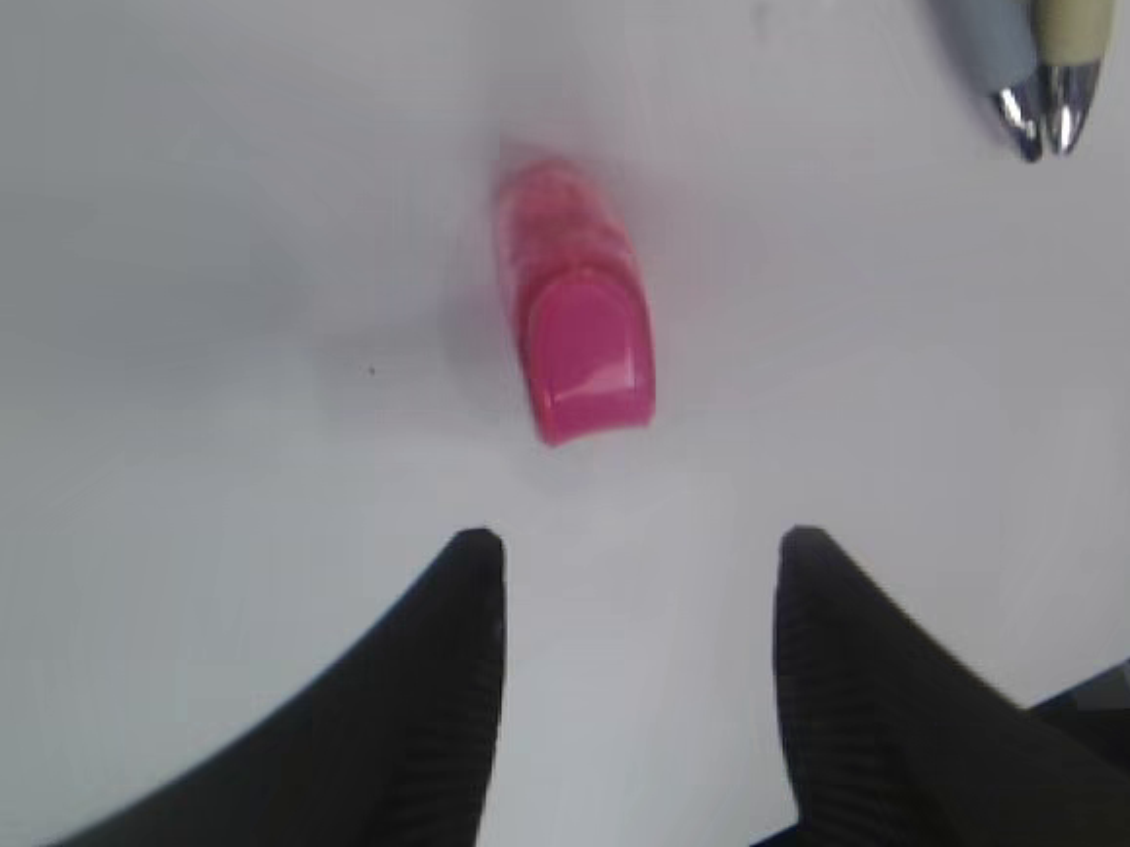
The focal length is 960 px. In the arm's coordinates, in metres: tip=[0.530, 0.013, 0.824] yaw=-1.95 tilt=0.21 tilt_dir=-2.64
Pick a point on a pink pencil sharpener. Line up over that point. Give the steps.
Pink pencil sharpener: pixel (576, 330)
Going straight down, the gripper lands at: (586, 364)
Offset right in the picture: about -0.006 m
Offset up in the picture: about 0.026 m
Picture right, in the arm's axes = (cos(yaw), sin(yaw)) = (cos(-1.95), sin(-1.95)) = (-0.370, -0.929)
Picture up, in the arm's axes = (-sin(yaw), cos(yaw)) = (0.929, -0.370)
Move = offset right * picture right + offset up * picture up = -0.006 * (-0.370, -0.929) + 0.026 * (0.929, -0.370) = (0.026, -0.004) m
Goal = tip + move = (0.530, 0.013) + (0.026, -0.004) = (0.556, 0.009) m
Length of the move = sqrt(0.026^2 + (-0.004)^2) = 0.026 m
Lined up before the move (within 0.02 m)? 0.026 >= 0.02, so no
